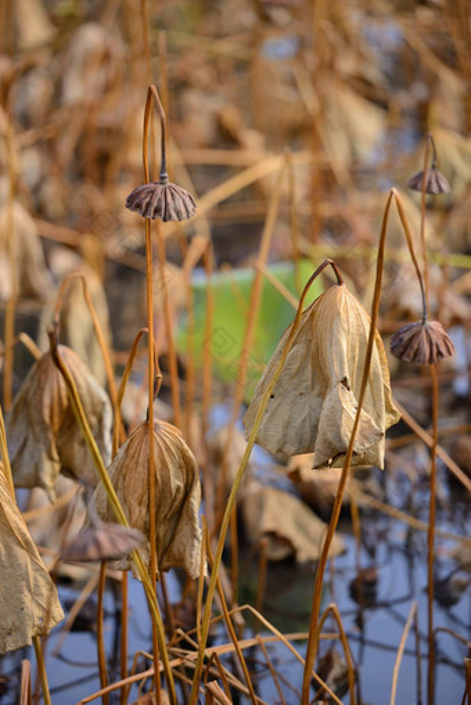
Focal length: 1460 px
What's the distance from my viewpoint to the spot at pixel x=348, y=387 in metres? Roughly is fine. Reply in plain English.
Approximately 1.9m.
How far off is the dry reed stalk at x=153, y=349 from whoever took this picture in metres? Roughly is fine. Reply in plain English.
About 1.9m.
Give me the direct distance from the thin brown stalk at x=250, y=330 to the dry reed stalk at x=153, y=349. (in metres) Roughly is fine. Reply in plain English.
It's about 0.7m.
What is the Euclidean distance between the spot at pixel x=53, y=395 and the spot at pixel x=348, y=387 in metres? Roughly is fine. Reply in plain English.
They're about 0.5m apart.
